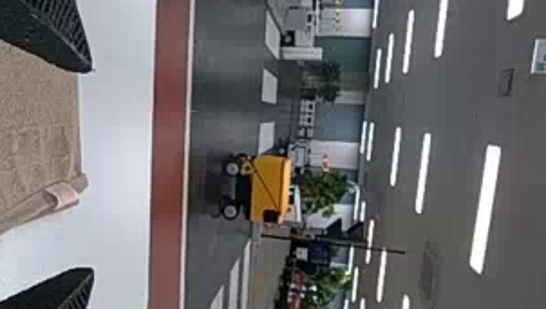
Along the viewing axis, the spot at pixel (x=499, y=22) lies beyond the spot at pixel (x=167, y=156) by 1.21 m.
Relative to the camera, the spot at pixel (x=201, y=33) sits at a depth of 3.42 m.
The depth of the spot at pixel (x=532, y=188) is 3.12 m.
Looking at the spot at pixel (x=478, y=85) and the spot at pixel (x=505, y=239), what sits nearer the lens is the spot at pixel (x=505, y=239).
The image puts the spot at pixel (x=521, y=152) at a depth of 3.35 m.
The spot at pixel (x=201, y=33) and the spot at pixel (x=532, y=188) sit about 2.95 m from each other.
As the crow flies, the spot at pixel (x=521, y=152) to the spot at pixel (x=478, y=85) is 1.33 m.
